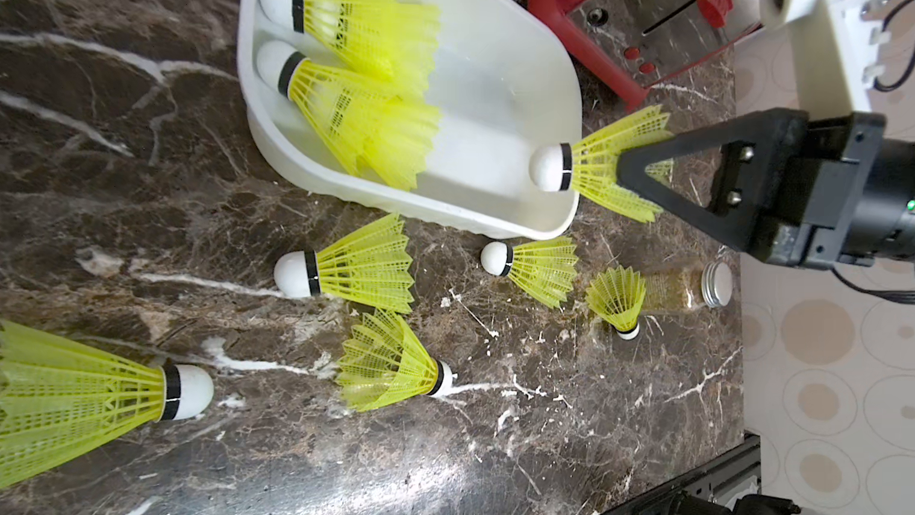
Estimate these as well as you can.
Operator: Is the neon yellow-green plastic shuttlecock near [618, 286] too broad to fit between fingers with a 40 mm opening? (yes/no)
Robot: yes
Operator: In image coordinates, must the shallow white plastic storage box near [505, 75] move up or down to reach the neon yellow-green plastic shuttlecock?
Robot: down
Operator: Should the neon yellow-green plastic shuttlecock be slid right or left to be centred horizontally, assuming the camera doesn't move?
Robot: left
